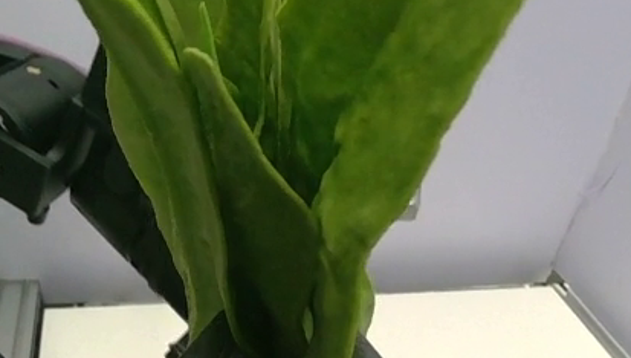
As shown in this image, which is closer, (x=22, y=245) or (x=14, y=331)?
(x=14, y=331)

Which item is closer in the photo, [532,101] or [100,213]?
[100,213]

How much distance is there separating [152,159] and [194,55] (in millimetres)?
27

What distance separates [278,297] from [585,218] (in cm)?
92.2

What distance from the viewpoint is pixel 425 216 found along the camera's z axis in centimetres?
90.1

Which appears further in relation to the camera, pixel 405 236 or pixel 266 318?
pixel 405 236

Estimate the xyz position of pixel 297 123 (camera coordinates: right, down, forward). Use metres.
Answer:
(-0.003, -0.008, 0.101)

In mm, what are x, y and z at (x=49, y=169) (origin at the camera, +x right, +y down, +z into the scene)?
(-131, -5, 322)

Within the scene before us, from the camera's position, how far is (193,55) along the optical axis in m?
0.10

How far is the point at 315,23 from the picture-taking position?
0.09 metres

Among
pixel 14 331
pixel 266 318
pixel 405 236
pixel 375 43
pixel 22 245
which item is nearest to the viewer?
pixel 375 43

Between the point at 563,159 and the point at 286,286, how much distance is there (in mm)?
879

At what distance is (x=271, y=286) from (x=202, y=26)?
0.04 m

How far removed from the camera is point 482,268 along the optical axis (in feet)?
3.19

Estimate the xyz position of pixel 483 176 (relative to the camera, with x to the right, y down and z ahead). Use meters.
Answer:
(0.225, -0.001, 0.898)

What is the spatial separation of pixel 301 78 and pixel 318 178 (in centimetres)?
1.6

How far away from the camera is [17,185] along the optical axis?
329mm

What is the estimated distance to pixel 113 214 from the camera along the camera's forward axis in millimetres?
334

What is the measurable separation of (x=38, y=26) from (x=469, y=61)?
70.5 cm

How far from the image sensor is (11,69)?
1.149ft

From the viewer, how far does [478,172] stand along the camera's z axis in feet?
2.93

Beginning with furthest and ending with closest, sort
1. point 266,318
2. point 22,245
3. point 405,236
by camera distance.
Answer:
point 405,236 → point 22,245 → point 266,318

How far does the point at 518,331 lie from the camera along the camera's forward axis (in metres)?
0.86
